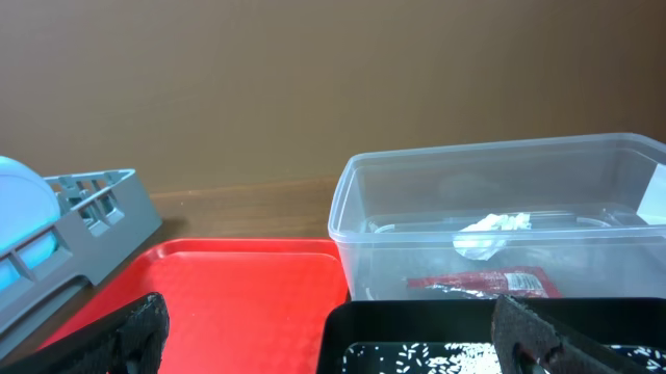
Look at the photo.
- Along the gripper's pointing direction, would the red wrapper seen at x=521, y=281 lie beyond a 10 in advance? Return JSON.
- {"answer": false}
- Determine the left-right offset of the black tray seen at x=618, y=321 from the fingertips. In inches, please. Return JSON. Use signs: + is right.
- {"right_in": 8.7}
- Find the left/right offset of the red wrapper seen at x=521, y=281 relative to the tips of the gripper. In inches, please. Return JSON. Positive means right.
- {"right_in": 5.9}
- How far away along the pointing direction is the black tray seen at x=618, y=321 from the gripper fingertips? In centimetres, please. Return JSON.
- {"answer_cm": 12.0}
